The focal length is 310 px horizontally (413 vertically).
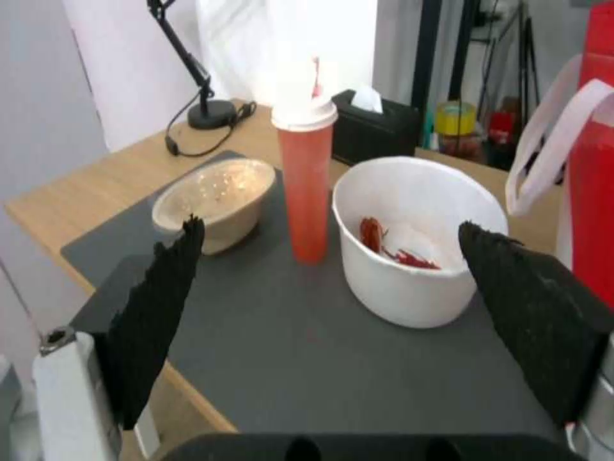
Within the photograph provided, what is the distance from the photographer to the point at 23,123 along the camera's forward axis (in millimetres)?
969

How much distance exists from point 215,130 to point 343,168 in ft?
1.334

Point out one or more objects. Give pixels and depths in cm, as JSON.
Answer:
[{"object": "beige bowl", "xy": [213, 199], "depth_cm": 57.8}, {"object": "white lid", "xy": [303, 116], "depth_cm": 40.3}]

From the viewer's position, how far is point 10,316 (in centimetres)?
104.4

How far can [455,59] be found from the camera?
1.279 m

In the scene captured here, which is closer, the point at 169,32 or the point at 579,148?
the point at 579,148

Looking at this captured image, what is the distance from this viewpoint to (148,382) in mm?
84

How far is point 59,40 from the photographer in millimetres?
993

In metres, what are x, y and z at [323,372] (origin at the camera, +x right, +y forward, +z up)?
(0.018, 0.376, -0.128)

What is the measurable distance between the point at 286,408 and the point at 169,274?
0.288 metres

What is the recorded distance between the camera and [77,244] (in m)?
0.547

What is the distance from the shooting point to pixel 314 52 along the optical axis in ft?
2.913

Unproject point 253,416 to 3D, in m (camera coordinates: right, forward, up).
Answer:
(-0.061, 0.341, -0.153)

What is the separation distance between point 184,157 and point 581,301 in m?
0.820

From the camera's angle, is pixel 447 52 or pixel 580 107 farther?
pixel 447 52

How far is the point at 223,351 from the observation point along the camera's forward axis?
39.8 cm

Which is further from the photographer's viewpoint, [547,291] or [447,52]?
[447,52]

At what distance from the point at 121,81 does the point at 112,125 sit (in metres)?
0.131
